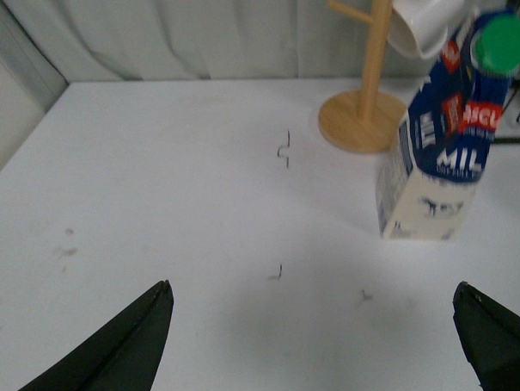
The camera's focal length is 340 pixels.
### How far is the milk at <438, 171> displaced sideways from the gripper fingers?
(A) 4.4 inches to the left (B) 4.4 inches to the right
B

### How far does the arm still need to advance before the fingertips are even with the milk at <438, 171>?
(A) 2.9 inches (B) 6.2 inches (C) 1.4 inches
B

